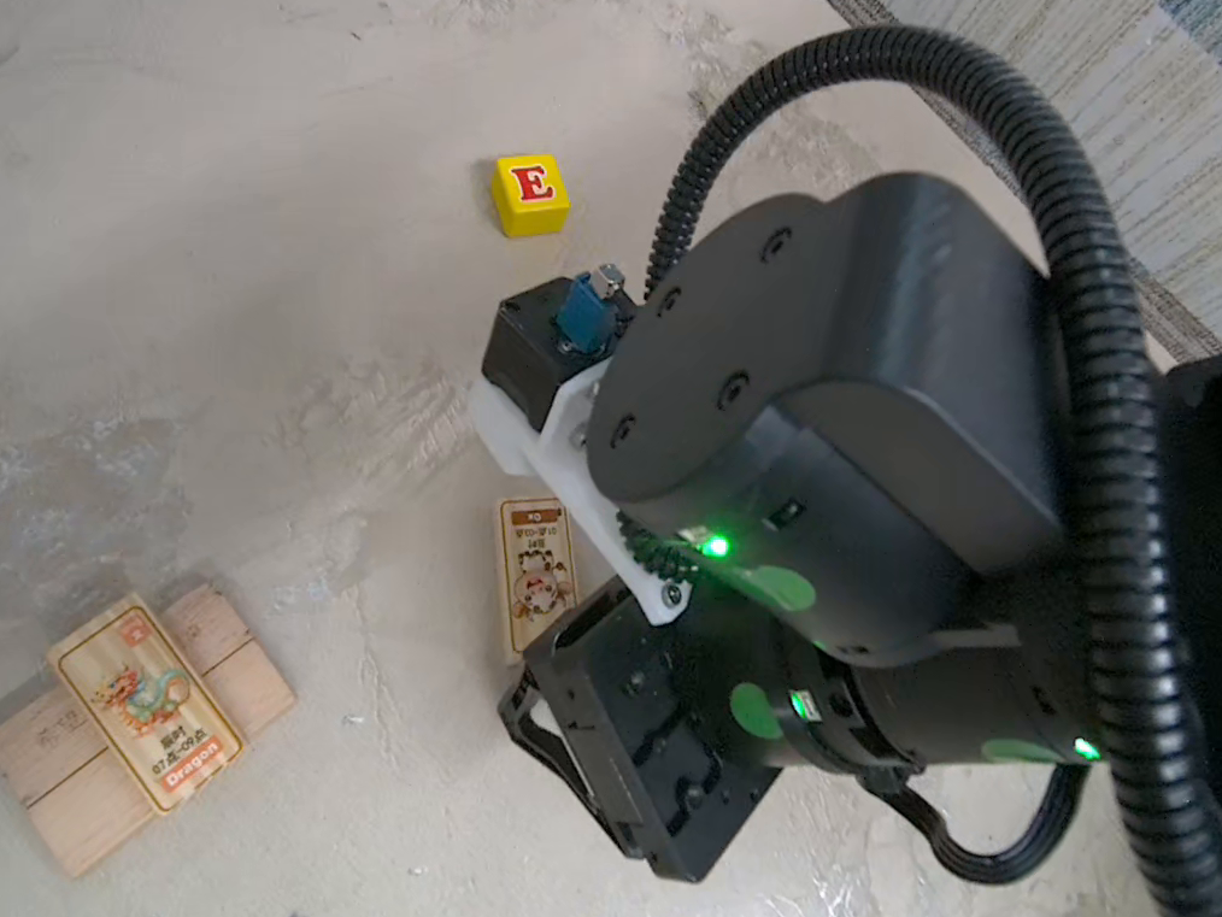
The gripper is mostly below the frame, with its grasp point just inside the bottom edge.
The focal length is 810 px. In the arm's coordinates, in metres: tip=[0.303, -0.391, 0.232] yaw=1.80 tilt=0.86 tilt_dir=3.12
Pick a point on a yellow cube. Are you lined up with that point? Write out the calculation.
Yellow cube: at (530, 189)
Going straight down, the gripper lands at: (462, 805)
Gap right in the image: about 0.014 m
Gap up in the image: about 0.244 m
Image right, in the arm's axes = (cos(yaw), sin(yaw)) = (cos(1.80), sin(1.80)) = (-0.227, 0.974)
Image up, in the arm's axes = (-sin(yaw), cos(yaw)) = (-0.974, -0.227)
Move = gap right * image right + gap up * image up = 0.014 * (-0.227, 0.974) + 0.244 * (-0.974, -0.227) = (-0.241, -0.042) m
New position = tip + move = (0.303, -0.391) + (-0.241, -0.042) = (0.062, -0.433) m
Length of the move = sqrt((-0.241)^2 + (-0.042)^2) = 0.245 m
Lined up (within 0.02 m)? 0.245 >= 0.02, so no
